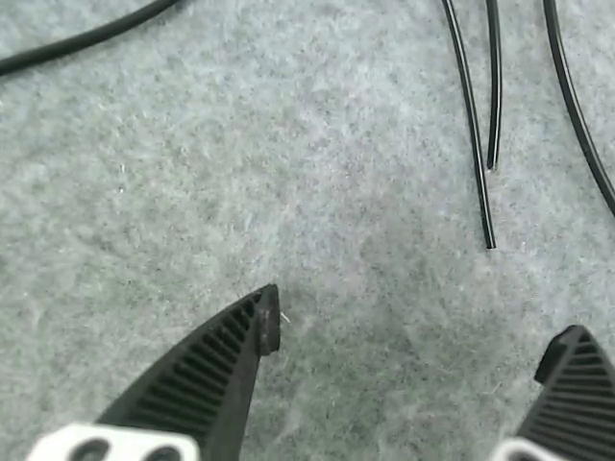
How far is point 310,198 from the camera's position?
0.156 m

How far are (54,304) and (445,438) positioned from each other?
139 millimetres

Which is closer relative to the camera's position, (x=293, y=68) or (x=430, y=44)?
(x=293, y=68)

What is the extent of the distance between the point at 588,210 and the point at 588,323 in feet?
0.169

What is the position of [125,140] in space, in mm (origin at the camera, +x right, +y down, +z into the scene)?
(-61, -29, 139)

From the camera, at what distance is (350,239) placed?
0.159m

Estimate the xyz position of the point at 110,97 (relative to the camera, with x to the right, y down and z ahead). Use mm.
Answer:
(-66, -43, 140)

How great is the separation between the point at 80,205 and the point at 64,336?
0.127 ft

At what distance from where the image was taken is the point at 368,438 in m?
0.149

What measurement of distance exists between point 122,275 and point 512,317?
0.148 meters

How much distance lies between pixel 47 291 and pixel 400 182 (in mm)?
124

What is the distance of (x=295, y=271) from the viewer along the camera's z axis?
0.492ft

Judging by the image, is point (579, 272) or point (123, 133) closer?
point (123, 133)

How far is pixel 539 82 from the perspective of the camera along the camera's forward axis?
0.673 feet

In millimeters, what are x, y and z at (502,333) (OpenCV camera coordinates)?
(75, 41, 175)

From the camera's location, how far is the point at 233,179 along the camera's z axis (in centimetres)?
14.8

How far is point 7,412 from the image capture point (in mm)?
117

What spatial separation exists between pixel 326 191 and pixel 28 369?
0.106 metres

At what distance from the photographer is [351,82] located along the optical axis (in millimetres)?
169

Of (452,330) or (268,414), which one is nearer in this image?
(268,414)

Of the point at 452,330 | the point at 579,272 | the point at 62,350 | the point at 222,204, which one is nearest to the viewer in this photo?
the point at 62,350

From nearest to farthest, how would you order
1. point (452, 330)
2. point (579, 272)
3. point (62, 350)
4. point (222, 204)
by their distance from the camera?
point (62, 350)
point (222, 204)
point (452, 330)
point (579, 272)

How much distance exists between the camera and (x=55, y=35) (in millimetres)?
136
